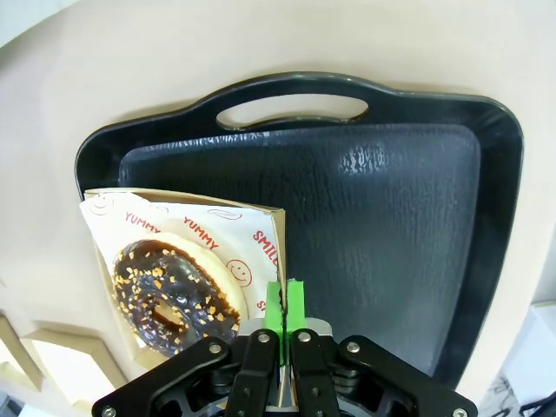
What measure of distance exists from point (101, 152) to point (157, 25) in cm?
8.8

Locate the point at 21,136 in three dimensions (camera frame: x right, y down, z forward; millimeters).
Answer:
(-215, -65, 190)

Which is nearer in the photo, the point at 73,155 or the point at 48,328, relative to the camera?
the point at 73,155

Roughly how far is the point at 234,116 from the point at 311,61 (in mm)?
56

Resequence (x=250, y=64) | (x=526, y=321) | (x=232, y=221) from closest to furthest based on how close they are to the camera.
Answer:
(x=232, y=221)
(x=250, y=64)
(x=526, y=321)

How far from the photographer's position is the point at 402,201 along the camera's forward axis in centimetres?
19.6

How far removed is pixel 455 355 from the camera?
23.7 centimetres

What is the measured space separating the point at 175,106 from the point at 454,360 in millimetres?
309

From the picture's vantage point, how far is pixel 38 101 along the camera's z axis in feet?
0.585

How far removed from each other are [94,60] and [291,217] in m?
0.174

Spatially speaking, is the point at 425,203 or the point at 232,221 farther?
the point at 425,203

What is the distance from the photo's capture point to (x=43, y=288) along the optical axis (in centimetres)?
25.6

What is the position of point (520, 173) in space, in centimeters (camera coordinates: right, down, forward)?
(14.9, -2.7, 15.6)

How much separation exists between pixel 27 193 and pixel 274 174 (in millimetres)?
218

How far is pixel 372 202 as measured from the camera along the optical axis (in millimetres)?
197

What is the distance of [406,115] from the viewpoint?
167mm

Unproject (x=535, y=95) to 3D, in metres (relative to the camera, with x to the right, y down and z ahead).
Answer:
(0.181, -0.086, 0.160)

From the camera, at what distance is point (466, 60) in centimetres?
15.8

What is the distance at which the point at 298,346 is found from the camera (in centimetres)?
9.8

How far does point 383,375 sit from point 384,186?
134 mm

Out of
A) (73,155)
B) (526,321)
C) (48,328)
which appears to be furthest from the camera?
(526,321)

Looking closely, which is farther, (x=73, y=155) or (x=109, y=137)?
(x=73, y=155)

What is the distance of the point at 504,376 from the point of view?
1.517 m
